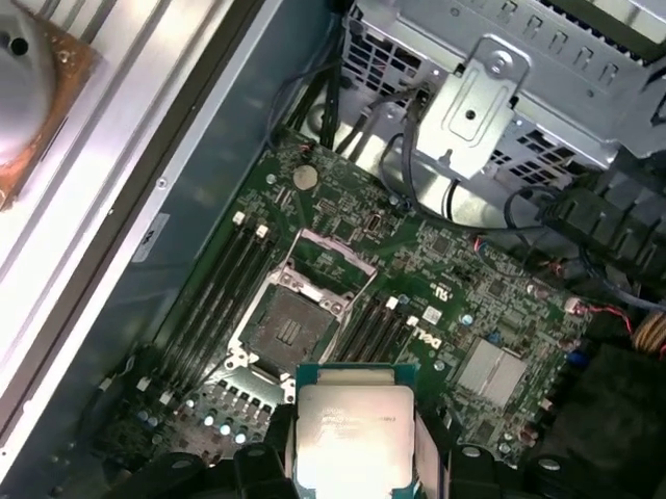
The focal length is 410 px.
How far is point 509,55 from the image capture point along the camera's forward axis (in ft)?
0.840

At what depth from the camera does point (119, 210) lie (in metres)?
0.181

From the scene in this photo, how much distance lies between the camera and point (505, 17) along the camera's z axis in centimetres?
25.6

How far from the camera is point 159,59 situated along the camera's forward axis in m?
0.350

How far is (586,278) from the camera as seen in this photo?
338 millimetres

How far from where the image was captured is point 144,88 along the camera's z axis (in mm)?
350

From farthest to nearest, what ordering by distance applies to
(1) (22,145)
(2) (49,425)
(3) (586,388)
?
(1) (22,145)
(3) (586,388)
(2) (49,425)

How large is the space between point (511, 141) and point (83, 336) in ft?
0.958

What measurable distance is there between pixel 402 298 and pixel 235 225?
0.475 ft

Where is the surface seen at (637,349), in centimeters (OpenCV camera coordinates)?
(21.7, 6.7, 28.9)

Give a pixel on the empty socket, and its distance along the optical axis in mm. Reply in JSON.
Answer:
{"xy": [291, 326], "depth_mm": 332}

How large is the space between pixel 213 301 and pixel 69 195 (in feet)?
0.516

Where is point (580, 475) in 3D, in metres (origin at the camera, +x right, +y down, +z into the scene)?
(0.060, 0.054, 0.099)

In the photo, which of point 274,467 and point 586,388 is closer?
point 274,467

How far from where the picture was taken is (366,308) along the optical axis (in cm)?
33.1

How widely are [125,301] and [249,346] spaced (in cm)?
11.4

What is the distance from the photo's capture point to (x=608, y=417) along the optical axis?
10.79 inches

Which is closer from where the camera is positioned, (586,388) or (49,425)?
(49,425)
